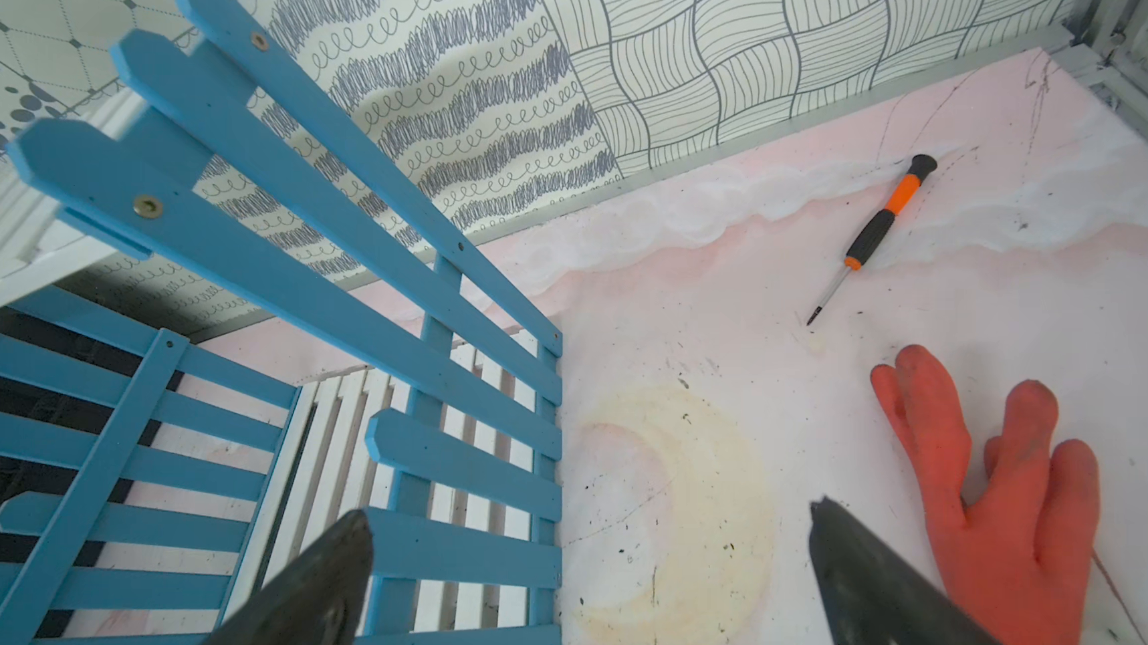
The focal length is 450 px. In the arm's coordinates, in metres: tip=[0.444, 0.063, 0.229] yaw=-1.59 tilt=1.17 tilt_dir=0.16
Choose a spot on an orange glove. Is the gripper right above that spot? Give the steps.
Orange glove: at (1012, 546)
Where the gripper would land: (734, 610)
Gap right in the image ≈ 0.126 m
Gap up in the image ≈ 0.017 m
Image right, in the arm's axes = (cos(yaw), sin(yaw)) = (cos(-1.59), sin(-1.59)) = (-0.019, -1.000)
Image up, in the arm's axes = (-sin(yaw), cos(yaw)) = (1.000, -0.019)
Move = gap right × image right + gap up × image up = 0.126 × (-0.019, -1.000) + 0.017 × (1.000, -0.019) = (0.015, -0.126) m
New position = tip + move = (0.444, 0.063) + (0.015, -0.126) = (0.459, -0.063) m
Distance to move = √(0.015² + (-0.126)²) = 0.127 m
Lined up (within 0.02 m)? 0.127 ≥ 0.02, so no
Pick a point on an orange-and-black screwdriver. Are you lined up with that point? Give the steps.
Orange-and-black screwdriver: at (874, 231)
Where the gripper would land: (734, 610)
Gap right in the image ≈ 0.134 m
Gap up in the image ≈ 0.197 m
Image right, in the arm's axes = (cos(yaw), sin(yaw)) = (cos(-1.59), sin(-1.59)) = (-0.019, -1.000)
Image up, in the arm's axes = (-sin(yaw), cos(yaw)) = (1.000, -0.019)
Move = gap right × image right + gap up × image up = 0.134 × (-0.019, -1.000) + 0.197 × (1.000, -0.019) = (0.194, -0.138) m
New position = tip + move = (0.444, 0.063) + (0.194, -0.138) = (0.638, -0.075) m
Distance to move = √(0.194² + (-0.138)²) = 0.238 m
Lined up (within 0.02 m)? 0.238 ≥ 0.02, so no
